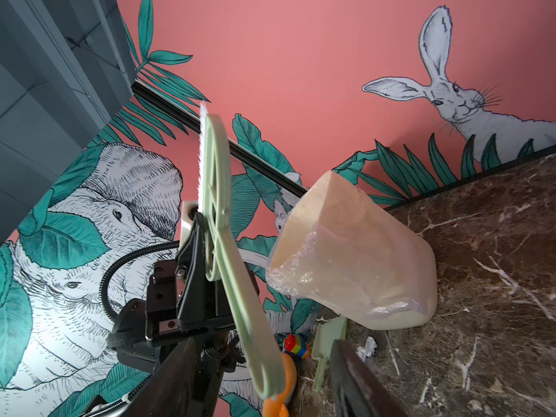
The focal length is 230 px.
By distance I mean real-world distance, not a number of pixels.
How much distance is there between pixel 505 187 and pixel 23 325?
1.169 m

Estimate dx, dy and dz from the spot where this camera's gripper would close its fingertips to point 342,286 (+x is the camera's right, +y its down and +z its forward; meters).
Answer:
(0.107, 0.062, 0.280)

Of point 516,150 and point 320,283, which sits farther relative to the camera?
point 516,150

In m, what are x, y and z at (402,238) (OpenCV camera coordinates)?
(0.214, 0.049, 0.422)

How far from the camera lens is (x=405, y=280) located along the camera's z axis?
14.35 inches

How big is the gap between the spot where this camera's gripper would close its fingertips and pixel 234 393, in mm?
799

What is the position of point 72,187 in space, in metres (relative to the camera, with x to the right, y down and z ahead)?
(-0.657, -0.063, 0.703)

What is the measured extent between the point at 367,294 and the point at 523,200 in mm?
288

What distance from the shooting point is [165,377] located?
0.067 m

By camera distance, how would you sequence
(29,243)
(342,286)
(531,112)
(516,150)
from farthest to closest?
(29,243)
(516,150)
(531,112)
(342,286)

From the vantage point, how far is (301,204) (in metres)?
0.604

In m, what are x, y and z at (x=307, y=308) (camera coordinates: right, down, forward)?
(0.103, 0.338, 0.846)

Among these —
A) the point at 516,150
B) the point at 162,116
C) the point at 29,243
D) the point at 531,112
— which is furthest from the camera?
the point at 162,116

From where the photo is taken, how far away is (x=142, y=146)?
0.798m

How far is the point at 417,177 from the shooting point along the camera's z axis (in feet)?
2.068

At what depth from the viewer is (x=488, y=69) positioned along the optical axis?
15.59 inches

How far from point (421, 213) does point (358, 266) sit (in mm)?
336

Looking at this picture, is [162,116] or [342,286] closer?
[342,286]

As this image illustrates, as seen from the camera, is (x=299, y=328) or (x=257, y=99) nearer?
(x=257, y=99)

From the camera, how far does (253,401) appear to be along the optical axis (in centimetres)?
72.2

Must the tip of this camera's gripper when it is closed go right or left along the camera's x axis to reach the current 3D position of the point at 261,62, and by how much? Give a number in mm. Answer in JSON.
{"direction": "left", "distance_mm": 35}

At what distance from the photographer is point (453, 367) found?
0.361 m

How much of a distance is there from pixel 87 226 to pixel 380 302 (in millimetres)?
827

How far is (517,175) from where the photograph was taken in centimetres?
43.7

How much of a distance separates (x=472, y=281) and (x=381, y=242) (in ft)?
0.531

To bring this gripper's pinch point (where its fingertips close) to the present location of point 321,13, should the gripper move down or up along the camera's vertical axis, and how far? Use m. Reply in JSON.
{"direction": "up", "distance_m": 0.376}

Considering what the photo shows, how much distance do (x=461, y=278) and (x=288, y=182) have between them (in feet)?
1.995
